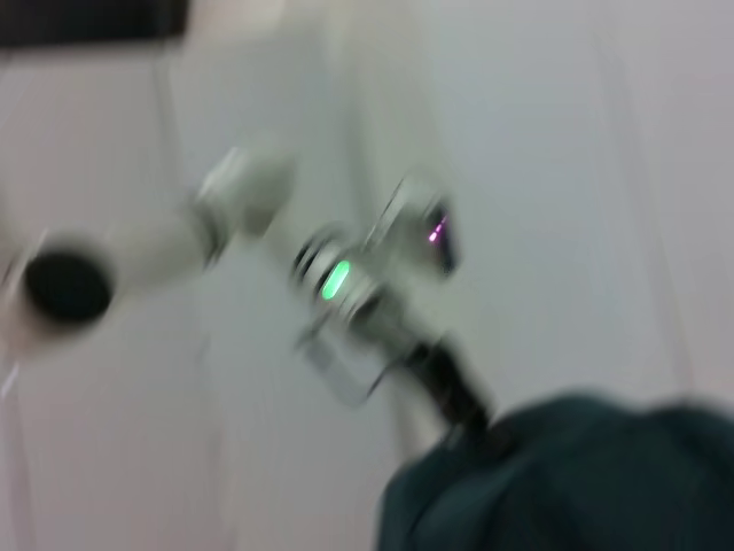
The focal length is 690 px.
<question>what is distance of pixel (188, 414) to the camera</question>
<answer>Around 132.6 centimetres.</answer>
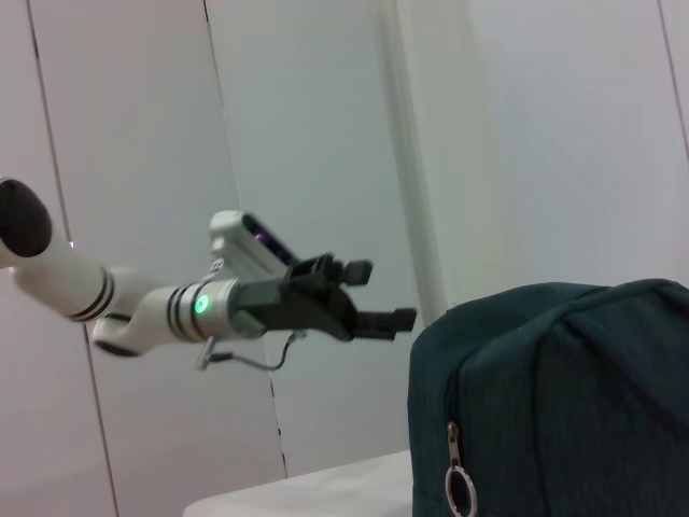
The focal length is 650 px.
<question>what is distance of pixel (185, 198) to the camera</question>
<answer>Around 137.2 centimetres.</answer>
